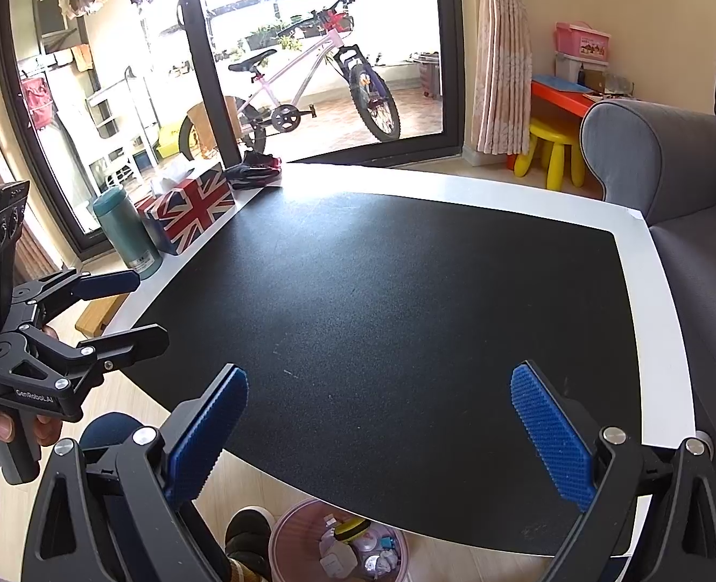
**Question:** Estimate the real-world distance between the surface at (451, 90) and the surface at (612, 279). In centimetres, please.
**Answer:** ~133.9cm

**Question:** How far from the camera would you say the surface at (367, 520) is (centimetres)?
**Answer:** ~52.2cm

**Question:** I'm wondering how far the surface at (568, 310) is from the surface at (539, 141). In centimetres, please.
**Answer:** ~126.0cm

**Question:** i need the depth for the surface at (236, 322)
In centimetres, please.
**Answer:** ~38.7cm

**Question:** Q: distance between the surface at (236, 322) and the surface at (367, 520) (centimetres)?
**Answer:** ~45.2cm

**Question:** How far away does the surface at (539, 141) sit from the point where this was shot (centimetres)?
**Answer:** ~121.1cm

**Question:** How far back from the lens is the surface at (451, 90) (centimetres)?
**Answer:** ~129.8cm

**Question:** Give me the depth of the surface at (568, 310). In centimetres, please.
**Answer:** ~32.2cm

